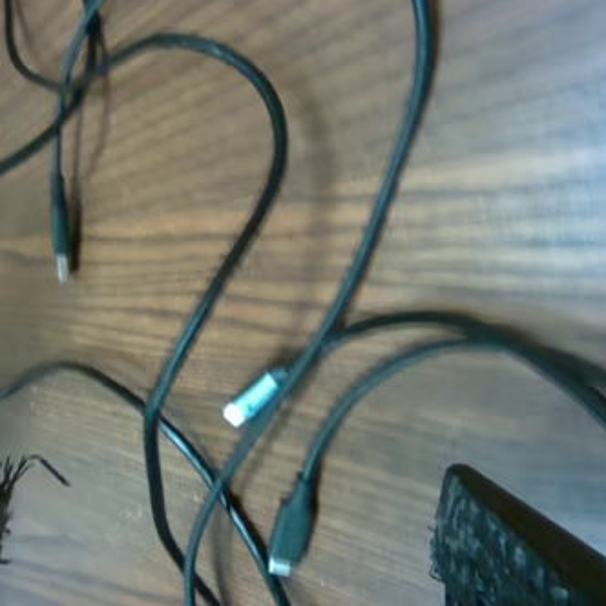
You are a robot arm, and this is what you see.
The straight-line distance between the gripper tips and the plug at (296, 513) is twelve centimetres.
